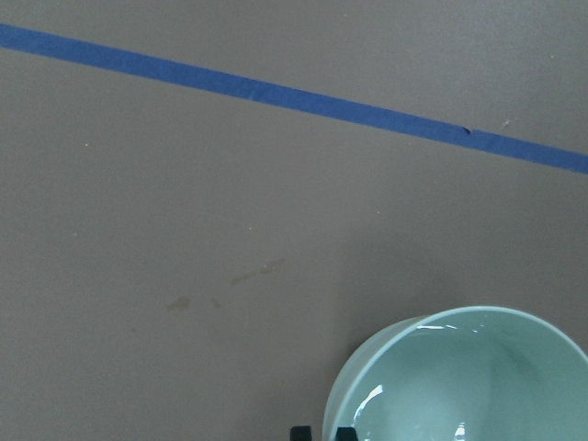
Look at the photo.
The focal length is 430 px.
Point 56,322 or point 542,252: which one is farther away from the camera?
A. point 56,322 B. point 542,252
B. point 542,252
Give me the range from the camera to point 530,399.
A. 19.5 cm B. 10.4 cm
A. 19.5 cm
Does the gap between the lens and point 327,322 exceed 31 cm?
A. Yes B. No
B. No
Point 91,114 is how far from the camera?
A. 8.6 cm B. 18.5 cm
B. 18.5 cm
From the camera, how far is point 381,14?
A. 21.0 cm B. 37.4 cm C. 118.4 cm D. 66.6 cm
A. 21.0 cm
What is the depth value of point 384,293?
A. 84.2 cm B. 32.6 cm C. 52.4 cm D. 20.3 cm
D. 20.3 cm
